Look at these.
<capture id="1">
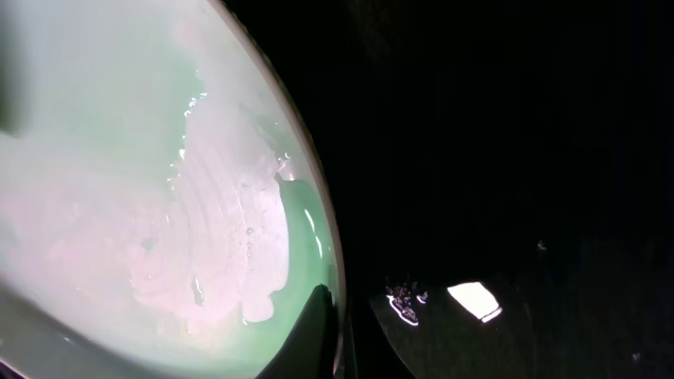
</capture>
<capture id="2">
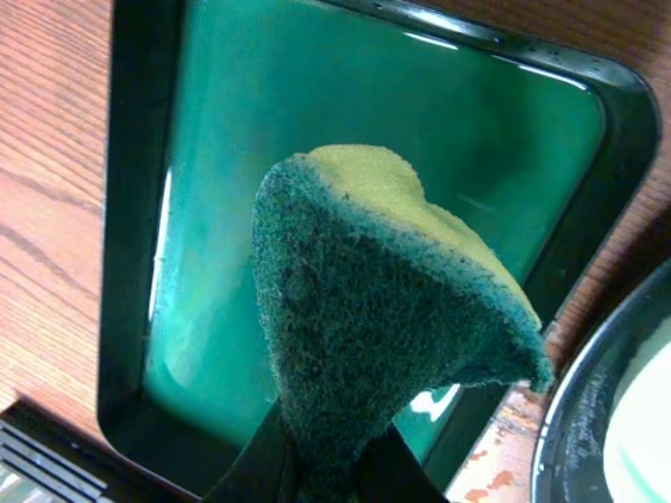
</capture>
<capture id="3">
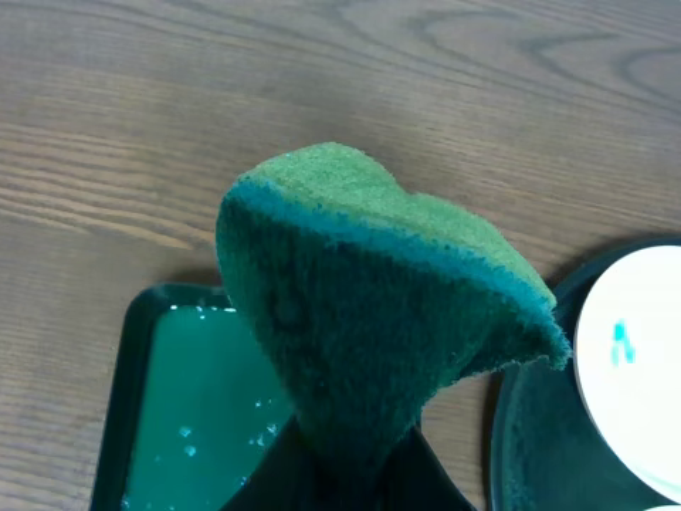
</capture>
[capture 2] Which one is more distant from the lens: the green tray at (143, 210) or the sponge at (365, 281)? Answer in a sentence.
Out of the green tray at (143, 210) and the sponge at (365, 281), the one further from the camera is the green tray.
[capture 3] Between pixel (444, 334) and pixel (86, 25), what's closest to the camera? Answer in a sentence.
When pixel (444, 334) and pixel (86, 25) are compared by distance to the camera, the closer is pixel (444, 334).
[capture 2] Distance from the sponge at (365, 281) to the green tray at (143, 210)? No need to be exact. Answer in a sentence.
In the real scene, the green tray at (143, 210) and the sponge at (365, 281) are separated by 18 cm, point to point.
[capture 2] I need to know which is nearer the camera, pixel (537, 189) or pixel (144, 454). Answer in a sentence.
Of pixel (537, 189) and pixel (144, 454), the camera is closer to pixel (537, 189).
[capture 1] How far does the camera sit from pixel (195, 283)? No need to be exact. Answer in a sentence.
As far as I can tell, pixel (195, 283) is 13 cm from the camera.
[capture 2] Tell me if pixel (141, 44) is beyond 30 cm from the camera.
No
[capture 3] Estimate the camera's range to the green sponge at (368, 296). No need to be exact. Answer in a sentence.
The estimated depth of the green sponge at (368, 296) from the camera is 6 cm.
